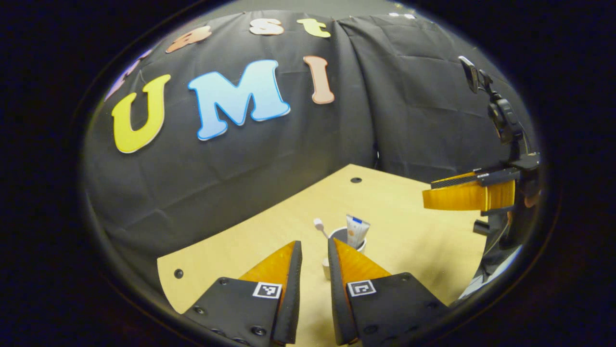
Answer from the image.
nearest to cam (the spot at 248,92|the spot at 364,78): the spot at 248,92
which farther the black cloth wall near 269,159 or the spot at 314,235: the black cloth wall near 269,159
the spot at 319,97 range from camera: 64 cm
